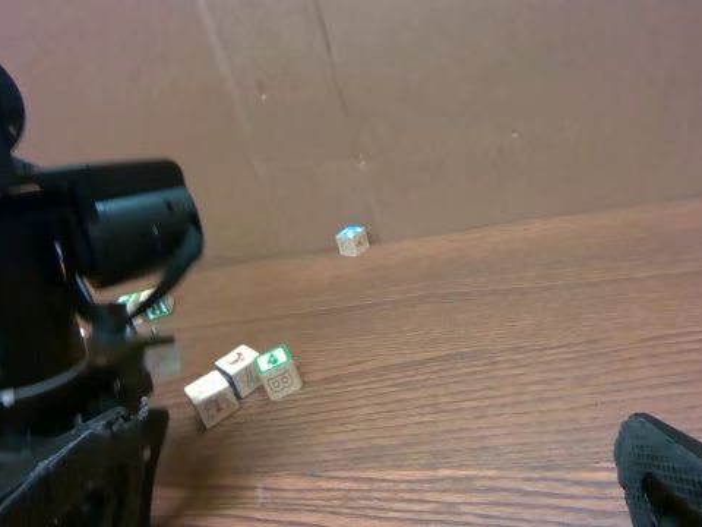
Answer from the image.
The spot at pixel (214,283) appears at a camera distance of sixty-nine centimetres.
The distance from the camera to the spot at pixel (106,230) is twenty-five centimetres.
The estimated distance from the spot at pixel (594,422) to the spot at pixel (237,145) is fifty-three centimetres.
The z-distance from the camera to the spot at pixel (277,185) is sixty-six centimetres.
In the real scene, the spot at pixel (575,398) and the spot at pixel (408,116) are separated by thirty-eight centimetres, point to point.
